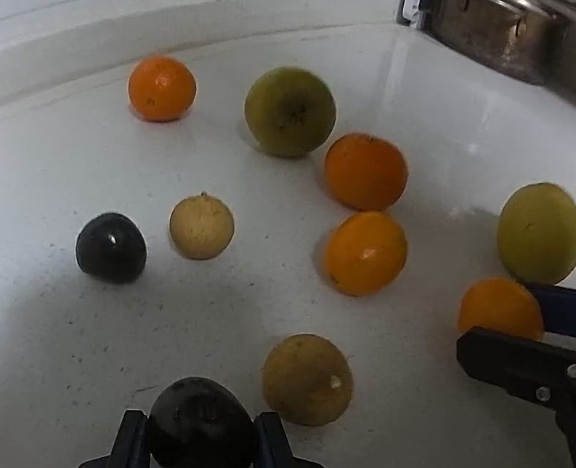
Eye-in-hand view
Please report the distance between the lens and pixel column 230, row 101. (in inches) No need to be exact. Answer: 12
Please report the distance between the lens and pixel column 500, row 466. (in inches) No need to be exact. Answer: 5
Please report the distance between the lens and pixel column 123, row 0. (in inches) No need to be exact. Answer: 12
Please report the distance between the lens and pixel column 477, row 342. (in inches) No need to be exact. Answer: 6
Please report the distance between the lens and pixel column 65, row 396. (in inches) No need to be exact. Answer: 5
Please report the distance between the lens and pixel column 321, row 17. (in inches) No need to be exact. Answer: 18
